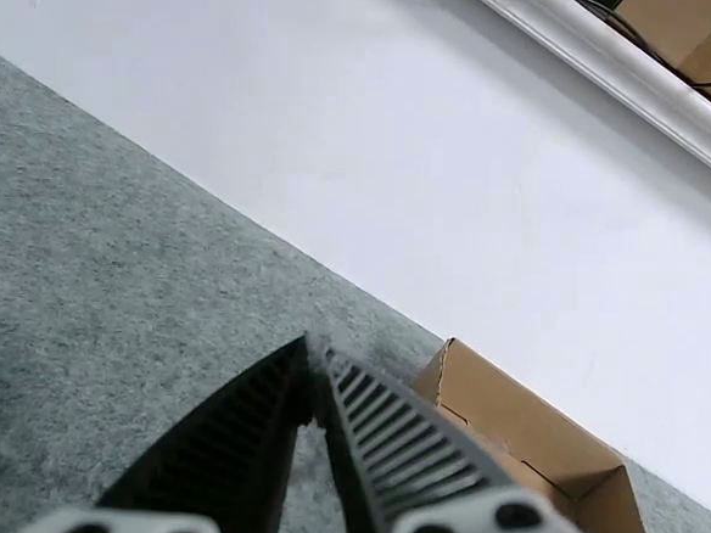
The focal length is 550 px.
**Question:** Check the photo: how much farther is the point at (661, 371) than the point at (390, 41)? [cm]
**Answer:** roughly 9.1 cm

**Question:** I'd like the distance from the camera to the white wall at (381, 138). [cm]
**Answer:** roughly 41.9 cm

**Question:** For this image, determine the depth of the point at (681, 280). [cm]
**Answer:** roughly 45.3 cm

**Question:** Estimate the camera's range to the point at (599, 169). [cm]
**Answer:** roughly 42.3 cm

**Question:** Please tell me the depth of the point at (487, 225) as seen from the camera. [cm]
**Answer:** roughly 44.3 cm

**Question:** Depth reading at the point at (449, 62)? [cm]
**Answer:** roughly 39.8 cm

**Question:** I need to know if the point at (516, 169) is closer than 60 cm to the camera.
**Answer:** yep

